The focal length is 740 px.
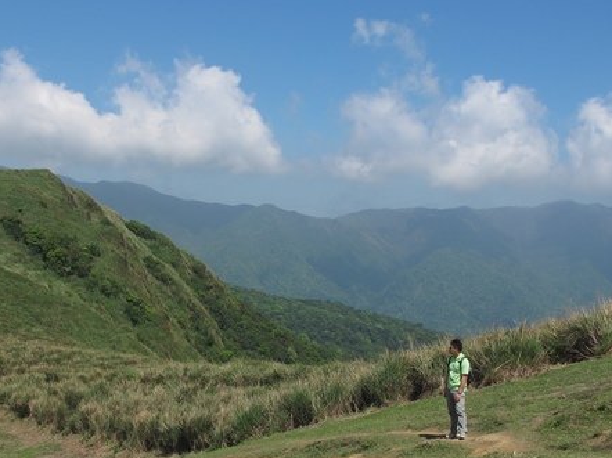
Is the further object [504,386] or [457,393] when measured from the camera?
[504,386]

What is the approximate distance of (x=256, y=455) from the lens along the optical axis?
595 inches

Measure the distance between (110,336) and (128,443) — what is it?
144ft

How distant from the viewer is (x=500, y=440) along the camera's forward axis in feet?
40.9

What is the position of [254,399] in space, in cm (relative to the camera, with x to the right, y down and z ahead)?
(-162, 534, 2263)

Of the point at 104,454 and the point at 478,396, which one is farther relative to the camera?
the point at 104,454

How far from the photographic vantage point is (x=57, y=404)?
95.1ft

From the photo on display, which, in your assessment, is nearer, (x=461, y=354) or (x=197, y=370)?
(x=461, y=354)

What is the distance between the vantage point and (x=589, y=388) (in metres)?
14.7

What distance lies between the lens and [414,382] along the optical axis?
2048 centimetres

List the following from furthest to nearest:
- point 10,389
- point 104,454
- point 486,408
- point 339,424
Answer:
1. point 10,389
2. point 104,454
3. point 339,424
4. point 486,408

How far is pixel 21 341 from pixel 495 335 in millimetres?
44137

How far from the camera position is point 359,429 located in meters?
16.1

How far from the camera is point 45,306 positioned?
6424 centimetres

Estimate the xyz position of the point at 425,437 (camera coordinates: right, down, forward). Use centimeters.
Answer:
(223, 391, 1358)

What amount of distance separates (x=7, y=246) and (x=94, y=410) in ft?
184

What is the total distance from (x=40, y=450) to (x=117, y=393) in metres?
5.53

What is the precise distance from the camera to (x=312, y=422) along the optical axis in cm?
2037

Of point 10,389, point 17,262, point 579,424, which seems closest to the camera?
point 579,424

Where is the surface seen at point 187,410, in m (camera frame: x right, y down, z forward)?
(-3.90, 5.99, 23.67)

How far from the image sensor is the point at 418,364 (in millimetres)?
20568

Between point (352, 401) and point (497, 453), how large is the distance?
31.3ft

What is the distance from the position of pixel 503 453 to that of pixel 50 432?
836 inches
